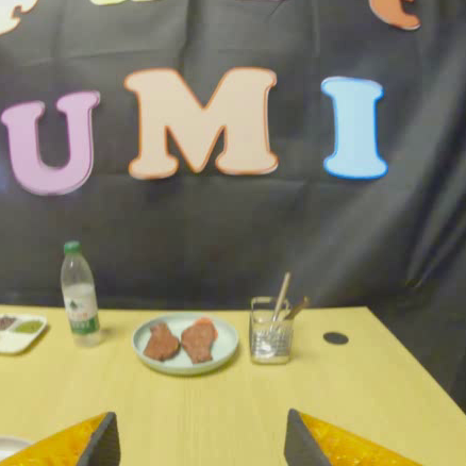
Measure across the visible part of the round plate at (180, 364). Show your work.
Physical size ≈ 20.7 cm
Edge pixels: (132, 344), (237, 344)
Size in the image = 237 − 132 = 105 px
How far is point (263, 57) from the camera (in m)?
0.69
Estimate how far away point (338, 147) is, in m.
0.77
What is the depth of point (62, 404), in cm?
49.0
